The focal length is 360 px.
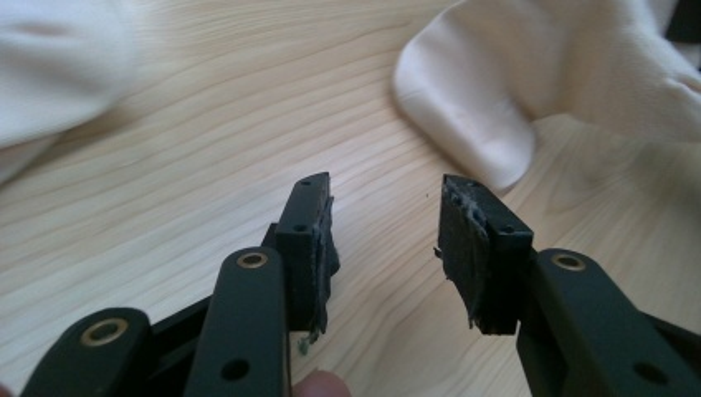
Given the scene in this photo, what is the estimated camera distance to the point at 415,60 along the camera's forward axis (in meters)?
0.17

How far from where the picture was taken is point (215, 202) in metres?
0.11

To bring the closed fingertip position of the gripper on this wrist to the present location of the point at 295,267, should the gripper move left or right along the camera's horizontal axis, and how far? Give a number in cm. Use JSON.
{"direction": "left", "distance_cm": 2.1}

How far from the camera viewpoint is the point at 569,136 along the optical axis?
21.4 centimetres

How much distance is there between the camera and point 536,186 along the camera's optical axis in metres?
0.18

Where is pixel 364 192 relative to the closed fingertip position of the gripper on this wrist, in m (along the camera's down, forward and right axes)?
(-0.010, 0.020, -0.004)

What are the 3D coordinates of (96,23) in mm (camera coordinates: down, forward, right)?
(-48, 98, -70)

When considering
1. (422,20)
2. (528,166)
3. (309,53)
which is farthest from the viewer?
(422,20)

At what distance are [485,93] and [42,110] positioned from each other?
0.556 feet

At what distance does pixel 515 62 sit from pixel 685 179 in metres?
0.18

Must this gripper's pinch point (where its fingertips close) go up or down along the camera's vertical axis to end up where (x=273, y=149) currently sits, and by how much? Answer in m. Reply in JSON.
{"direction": "up", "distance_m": 0.025}

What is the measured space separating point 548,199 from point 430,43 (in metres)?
0.10

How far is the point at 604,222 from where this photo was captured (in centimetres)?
18.5

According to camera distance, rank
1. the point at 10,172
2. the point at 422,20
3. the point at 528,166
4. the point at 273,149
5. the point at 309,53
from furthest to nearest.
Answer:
the point at 422,20 → the point at 528,166 → the point at 309,53 → the point at 273,149 → the point at 10,172

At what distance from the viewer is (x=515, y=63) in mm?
168

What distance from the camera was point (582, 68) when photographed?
15.4 centimetres

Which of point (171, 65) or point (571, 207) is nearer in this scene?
point (171, 65)

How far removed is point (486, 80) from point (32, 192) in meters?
0.18

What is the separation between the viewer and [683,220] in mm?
218

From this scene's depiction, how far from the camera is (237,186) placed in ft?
0.38

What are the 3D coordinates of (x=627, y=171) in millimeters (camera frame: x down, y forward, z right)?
(-17, 221, 172)

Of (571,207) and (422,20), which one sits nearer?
(571,207)

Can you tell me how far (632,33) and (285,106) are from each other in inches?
5.34

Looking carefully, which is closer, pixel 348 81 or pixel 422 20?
pixel 348 81

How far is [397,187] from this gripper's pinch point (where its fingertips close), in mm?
31

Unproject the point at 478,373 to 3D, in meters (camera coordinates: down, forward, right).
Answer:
(0.056, 0.115, 0.041)

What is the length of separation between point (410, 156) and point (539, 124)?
4.07 inches
